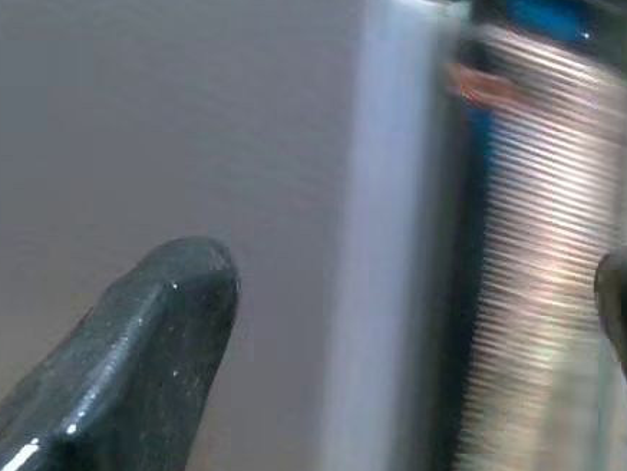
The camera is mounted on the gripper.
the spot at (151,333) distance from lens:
72 mm.
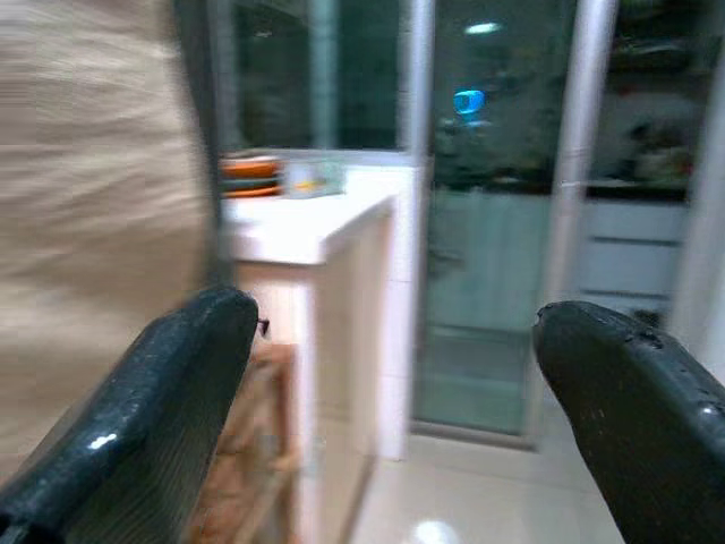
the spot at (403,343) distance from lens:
1190 mm.
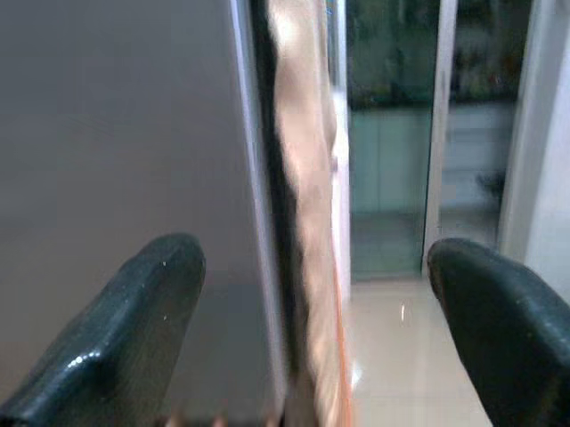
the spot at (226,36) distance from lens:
208 mm.
